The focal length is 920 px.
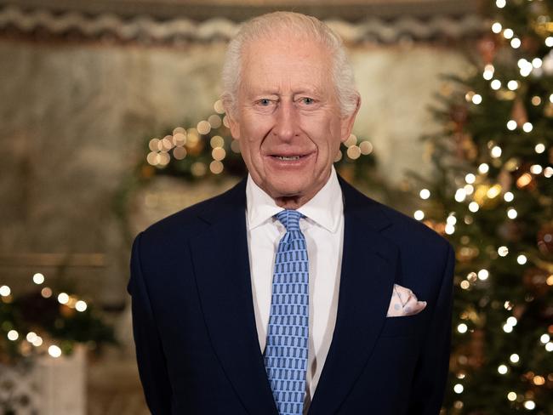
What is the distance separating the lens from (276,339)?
2.04 meters

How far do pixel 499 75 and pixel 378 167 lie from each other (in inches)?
156

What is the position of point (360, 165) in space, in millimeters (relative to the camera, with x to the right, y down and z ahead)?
(741, -372, 8109)

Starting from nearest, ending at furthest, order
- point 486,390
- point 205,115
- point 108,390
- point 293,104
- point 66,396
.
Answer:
1. point 293,104
2. point 486,390
3. point 66,396
4. point 108,390
5. point 205,115

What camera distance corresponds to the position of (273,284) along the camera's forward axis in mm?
2080

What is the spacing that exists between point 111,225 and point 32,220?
0.75 meters

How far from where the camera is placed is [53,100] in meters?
8.50

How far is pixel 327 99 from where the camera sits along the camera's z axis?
6.75 feet

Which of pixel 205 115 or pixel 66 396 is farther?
pixel 205 115

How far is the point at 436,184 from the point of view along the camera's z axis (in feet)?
14.8

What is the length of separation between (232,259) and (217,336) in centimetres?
18

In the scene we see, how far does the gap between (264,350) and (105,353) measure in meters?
6.13

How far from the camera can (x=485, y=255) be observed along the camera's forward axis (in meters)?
4.13

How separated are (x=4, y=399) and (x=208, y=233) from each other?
3.14m

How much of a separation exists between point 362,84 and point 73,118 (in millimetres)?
2708

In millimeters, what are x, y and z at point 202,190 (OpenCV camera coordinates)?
(-640, -144, 7980)

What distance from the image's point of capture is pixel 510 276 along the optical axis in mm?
4270

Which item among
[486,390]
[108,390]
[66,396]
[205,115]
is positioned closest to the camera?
[486,390]

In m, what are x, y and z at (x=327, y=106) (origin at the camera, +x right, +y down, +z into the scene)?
(0.11, -0.23, 2.06)

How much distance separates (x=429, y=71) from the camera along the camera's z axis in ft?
27.7

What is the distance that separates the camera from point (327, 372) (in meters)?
1.99

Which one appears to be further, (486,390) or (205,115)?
(205,115)

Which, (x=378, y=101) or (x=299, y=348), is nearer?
(x=299, y=348)
